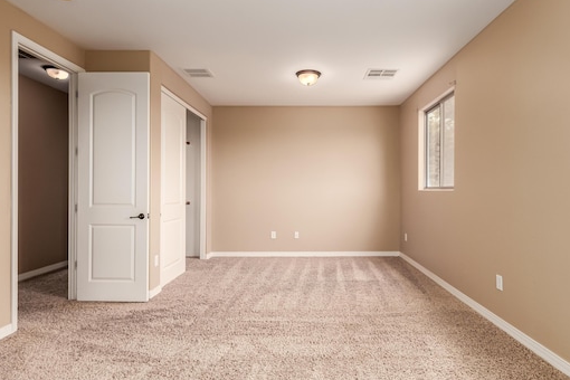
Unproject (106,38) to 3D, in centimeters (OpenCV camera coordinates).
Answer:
(-175, -149, 355)

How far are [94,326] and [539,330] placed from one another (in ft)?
11.3

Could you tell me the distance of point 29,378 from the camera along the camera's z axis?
2.21m

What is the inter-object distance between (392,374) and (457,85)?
2.98 meters

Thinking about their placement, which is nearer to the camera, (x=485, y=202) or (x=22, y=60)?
(x=485, y=202)

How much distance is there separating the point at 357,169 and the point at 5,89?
15.4 ft

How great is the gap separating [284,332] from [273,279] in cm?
171

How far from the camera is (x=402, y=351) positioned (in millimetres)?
2384

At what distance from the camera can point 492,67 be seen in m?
2.90

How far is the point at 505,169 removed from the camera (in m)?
2.68

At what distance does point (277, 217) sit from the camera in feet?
20.0

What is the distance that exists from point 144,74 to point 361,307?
323cm

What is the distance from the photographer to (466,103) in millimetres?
3390

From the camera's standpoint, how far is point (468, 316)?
2990 millimetres

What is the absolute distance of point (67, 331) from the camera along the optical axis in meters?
2.92

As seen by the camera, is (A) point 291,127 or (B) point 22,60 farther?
(A) point 291,127

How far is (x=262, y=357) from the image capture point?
94.1 inches

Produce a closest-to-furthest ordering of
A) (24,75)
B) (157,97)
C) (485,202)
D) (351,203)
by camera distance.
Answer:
(485,202), (157,97), (24,75), (351,203)

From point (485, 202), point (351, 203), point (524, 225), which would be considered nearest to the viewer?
point (524, 225)

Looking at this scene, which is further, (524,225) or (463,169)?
(463,169)

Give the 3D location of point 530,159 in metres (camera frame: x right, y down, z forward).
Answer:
(1.78, -0.22, 2.38)

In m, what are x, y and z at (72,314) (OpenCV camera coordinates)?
(-1.95, 1.15, 3.32)

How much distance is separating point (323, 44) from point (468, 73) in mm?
1486
